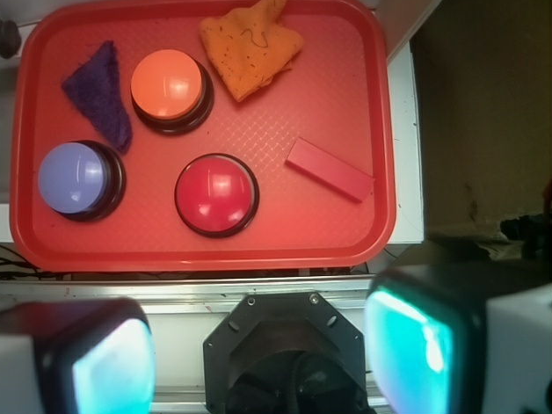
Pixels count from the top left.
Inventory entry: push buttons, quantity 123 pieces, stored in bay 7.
The red tray @ column 345, row 235 from the small flat red block @ column 329, row 169, distance, in centimetres?
7.5 cm
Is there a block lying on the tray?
Yes, there is.
What's the z-distance of point column 348, row 56 from the camera, in centimetres?
33.2 cm
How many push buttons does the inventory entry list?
123 pieces
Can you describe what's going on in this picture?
A red tray holds three round push buttons in orange, red and lilac, along with a purple cloth, an orange cloth and a flat red block. Below the tray are a metal rail, a dark angular mount and two gripper fingers with glowing blue-green surfaces.
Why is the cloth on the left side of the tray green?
The cloth on the left is actually purple, not green.
